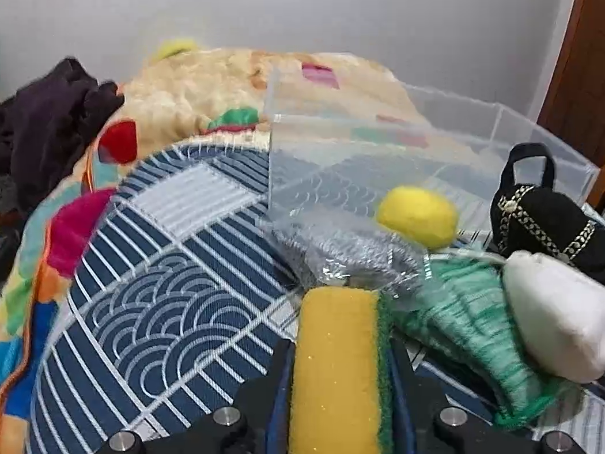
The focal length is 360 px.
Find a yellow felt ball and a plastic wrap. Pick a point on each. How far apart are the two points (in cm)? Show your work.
Yellow felt ball: at (416, 217), depth ≈ 18.7 cm
Plastic wrap: at (358, 252), depth ≈ 14.8 cm
Difference in the image plane ≈ 3.8 cm
Depth difference = 18.7 − 14.8 = 3.9 cm
Total distance = √(difference in the image plane² + depth difference²) = √(3.8² + 3.9²) = 5.4 cm
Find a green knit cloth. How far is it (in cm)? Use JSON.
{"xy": [468, 326], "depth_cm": 16.1}
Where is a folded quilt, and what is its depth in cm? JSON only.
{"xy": [226, 84], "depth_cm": 62.5}
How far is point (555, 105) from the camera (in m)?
1.815
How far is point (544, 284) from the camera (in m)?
0.138
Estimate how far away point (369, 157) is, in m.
0.201
